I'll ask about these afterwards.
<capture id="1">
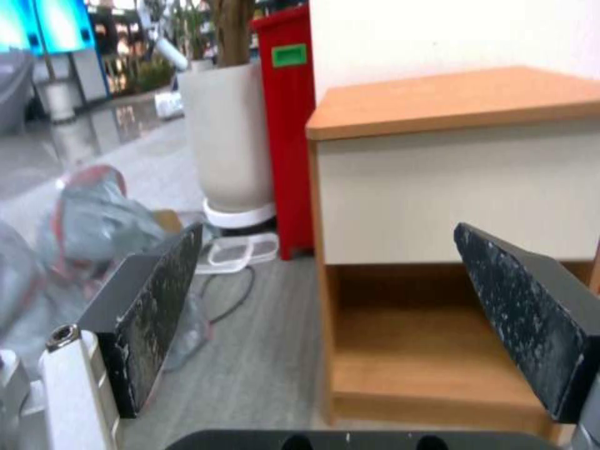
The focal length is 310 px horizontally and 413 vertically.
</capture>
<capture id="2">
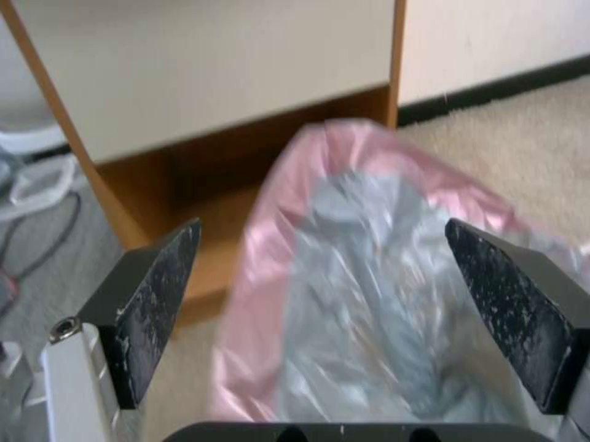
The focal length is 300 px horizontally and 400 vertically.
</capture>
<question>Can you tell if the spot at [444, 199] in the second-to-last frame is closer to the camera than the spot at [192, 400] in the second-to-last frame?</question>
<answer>Yes.</answer>
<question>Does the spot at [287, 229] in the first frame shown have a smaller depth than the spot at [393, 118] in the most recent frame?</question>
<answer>No.</answer>
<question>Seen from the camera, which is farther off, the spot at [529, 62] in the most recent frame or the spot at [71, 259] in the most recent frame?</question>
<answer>spot at [529, 62] in the most recent frame</answer>
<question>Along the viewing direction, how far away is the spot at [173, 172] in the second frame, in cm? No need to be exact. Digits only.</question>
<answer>66</answer>
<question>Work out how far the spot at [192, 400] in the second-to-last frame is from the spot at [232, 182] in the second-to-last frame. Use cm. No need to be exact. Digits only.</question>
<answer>59</answer>
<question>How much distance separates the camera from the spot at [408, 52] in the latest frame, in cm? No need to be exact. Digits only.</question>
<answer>74</answer>
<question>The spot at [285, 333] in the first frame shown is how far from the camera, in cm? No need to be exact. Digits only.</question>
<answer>79</answer>
